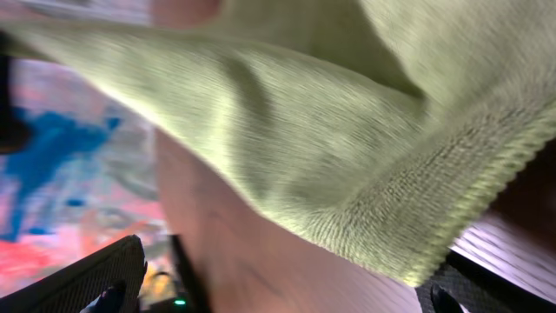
To point the jaws dead-on at the cloth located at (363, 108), how much should they move horizontally and vertically in the gripper's frame? Use cm.
=> 3.8 to the right, then 3.9 up
How far does the TCP still need to travel forward to reach the level of the cloth? Use cm. Digits only.
=> 4.8
